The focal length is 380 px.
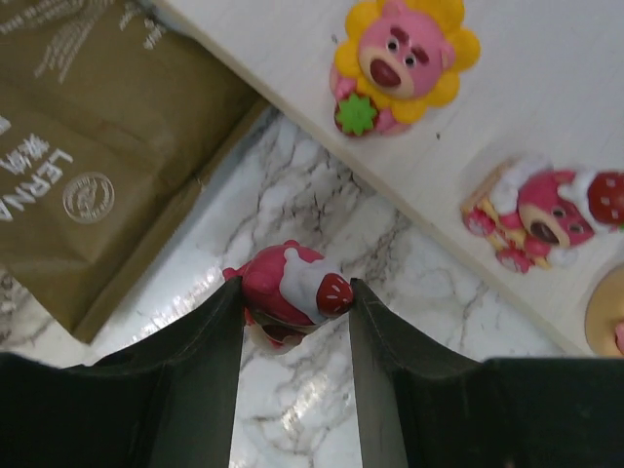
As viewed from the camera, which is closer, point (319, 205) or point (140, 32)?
point (140, 32)

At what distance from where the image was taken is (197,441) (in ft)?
0.272

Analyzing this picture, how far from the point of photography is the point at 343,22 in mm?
201

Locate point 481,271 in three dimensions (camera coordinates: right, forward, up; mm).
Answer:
(93, 212, -18)

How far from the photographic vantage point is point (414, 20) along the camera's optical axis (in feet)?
0.486

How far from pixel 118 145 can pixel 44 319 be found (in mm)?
120

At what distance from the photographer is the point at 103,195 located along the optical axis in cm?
19.4

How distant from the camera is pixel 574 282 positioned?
0.211 m

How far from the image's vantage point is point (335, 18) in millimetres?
200

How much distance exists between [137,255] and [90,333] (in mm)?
49

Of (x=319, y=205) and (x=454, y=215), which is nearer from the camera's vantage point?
(x=454, y=215)

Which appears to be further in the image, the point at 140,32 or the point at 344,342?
the point at 344,342

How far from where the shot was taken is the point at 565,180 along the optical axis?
0.507 feet

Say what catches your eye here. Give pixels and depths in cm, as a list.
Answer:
- red-and-pink toy (283, 283): 13.3 cm
- pink bear (405, 58): 15.2 cm

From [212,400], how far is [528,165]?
0.553 ft

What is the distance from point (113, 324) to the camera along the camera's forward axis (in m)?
0.236

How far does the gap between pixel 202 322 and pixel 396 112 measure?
0.128 meters

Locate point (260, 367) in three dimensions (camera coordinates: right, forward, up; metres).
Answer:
(-0.035, 0.248, -0.084)
